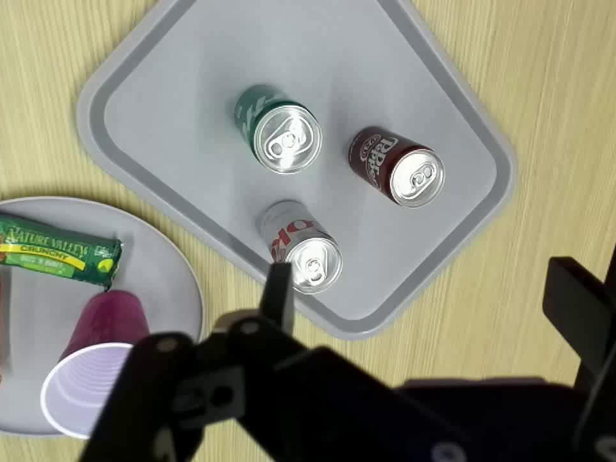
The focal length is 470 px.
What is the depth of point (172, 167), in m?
0.441
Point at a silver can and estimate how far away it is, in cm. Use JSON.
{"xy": [303, 246], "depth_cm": 40.4}
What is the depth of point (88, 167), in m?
0.422
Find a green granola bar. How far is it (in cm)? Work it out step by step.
Location: (3, 239)
Opposite edges: (32, 269), (40, 223)
Apparent span = √((40 - 32)² + (269 - 223)²) = 47 px
Real span ≈ 4.0 cm
Depth = focal length · real span / apparent span = 470 · 4.0 / 47 = 40.0 cm
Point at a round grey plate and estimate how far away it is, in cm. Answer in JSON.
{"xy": [43, 299], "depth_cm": 45.0}
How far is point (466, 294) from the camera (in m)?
0.622
